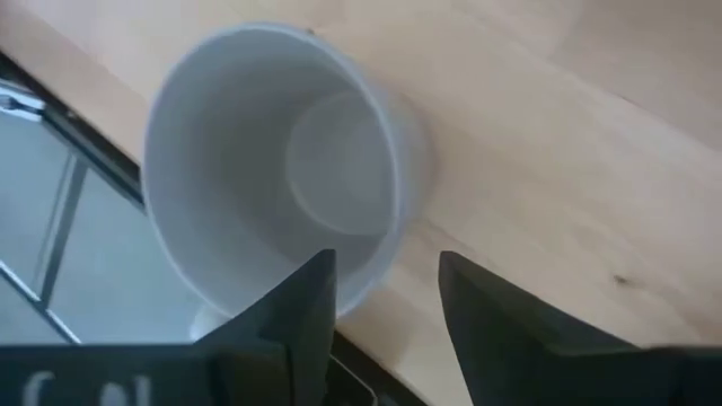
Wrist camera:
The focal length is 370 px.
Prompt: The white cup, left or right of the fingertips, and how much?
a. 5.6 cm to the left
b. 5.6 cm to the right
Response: a

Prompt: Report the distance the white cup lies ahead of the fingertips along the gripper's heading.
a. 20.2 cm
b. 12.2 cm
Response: b

